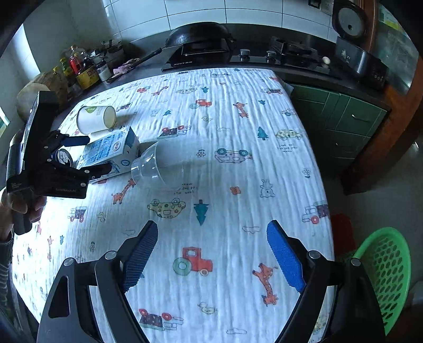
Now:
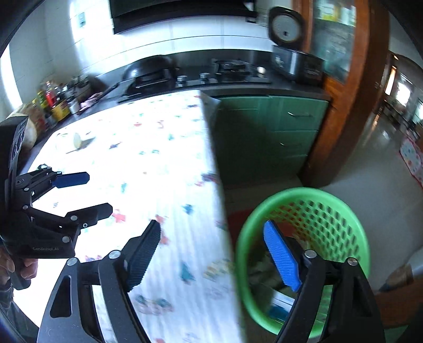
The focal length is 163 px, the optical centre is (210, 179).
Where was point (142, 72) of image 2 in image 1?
[192, 38]
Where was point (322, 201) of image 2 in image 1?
[393, 240]
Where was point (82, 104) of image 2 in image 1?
[114, 71]
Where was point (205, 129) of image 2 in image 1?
[301, 131]
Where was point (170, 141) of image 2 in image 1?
[261, 140]
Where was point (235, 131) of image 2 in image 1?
hidden
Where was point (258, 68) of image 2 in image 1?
[324, 59]
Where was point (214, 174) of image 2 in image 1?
[324, 205]
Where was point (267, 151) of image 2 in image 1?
[321, 148]
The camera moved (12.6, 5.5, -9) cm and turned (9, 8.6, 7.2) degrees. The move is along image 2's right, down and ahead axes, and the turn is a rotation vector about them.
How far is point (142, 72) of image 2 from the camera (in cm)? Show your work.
In image 1: (192, 38)
Lens distortion: too large to triangulate
Depth ≈ 64.2 cm
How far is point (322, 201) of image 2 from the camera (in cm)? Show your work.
In image 1: (393, 240)
Lens distortion: too large to triangulate
Depth ≈ 26.5 cm
